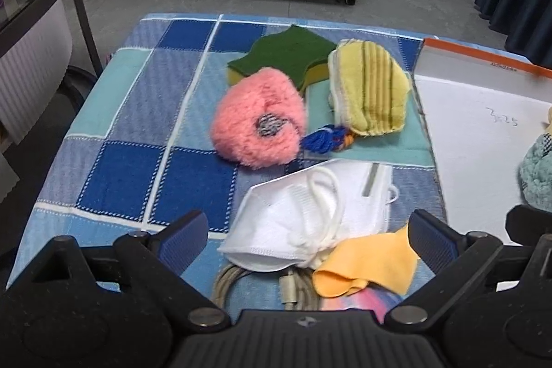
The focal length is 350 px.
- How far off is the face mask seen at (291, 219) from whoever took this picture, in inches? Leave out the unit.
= 7.8
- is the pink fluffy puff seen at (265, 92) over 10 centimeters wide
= No
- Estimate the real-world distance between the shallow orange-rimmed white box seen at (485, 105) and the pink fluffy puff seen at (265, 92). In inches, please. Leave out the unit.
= 9.7
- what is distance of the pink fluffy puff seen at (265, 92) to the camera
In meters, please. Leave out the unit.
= 0.249
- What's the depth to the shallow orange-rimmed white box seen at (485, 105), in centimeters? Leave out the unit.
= 34.6
